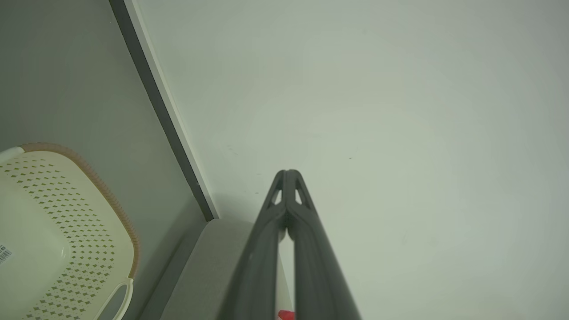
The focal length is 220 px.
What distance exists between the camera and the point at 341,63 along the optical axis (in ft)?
1.650

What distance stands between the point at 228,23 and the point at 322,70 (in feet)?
0.811

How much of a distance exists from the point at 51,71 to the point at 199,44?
0.993 ft

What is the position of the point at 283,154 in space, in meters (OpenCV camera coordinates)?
(-0.006, -0.043, 0.664)

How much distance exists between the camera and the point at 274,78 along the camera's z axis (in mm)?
556

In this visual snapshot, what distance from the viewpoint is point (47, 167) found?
0.912 ft

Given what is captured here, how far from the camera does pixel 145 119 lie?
1.997 ft

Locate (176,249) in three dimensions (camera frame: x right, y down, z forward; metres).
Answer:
(-0.374, 0.276, 0.724)

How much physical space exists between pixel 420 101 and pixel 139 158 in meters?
0.735

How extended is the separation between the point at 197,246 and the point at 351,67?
0.681m

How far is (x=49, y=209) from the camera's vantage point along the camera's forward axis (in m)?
0.330

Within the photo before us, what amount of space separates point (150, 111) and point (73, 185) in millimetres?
400

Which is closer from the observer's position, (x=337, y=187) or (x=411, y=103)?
(x=411, y=103)

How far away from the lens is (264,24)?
1.613 ft

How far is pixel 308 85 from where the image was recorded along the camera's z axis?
0.547 metres

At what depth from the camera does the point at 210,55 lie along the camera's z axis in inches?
21.05

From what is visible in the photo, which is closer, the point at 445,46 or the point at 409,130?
the point at 445,46

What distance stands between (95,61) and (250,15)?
1.238 feet

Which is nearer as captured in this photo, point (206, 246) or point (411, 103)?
point (411, 103)

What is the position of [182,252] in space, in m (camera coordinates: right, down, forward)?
(-0.340, 0.275, 0.700)

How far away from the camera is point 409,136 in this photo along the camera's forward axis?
1.763 ft
